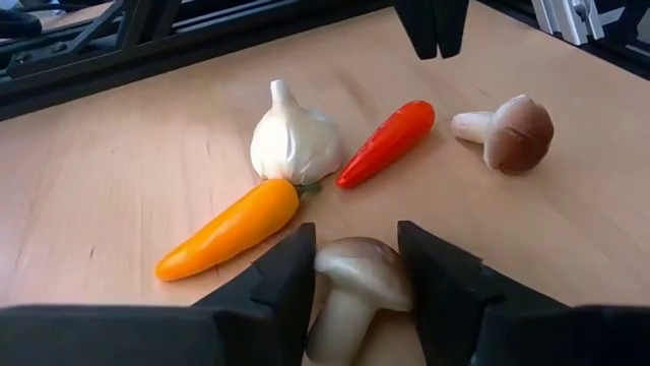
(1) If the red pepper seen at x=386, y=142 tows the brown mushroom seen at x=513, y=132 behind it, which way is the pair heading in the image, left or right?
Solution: left
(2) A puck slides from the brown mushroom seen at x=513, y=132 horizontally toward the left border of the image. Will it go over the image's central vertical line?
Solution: yes
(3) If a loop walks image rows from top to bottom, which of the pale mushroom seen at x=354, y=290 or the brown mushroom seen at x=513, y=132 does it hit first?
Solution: the brown mushroom
